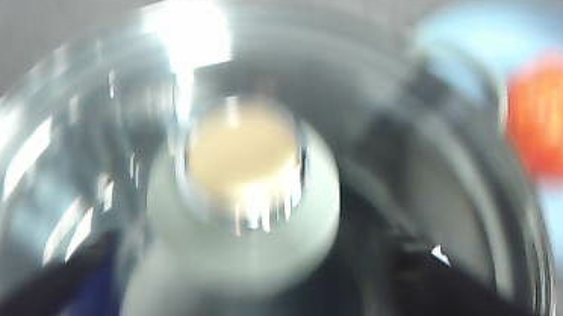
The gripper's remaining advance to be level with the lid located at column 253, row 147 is 9.4 cm.
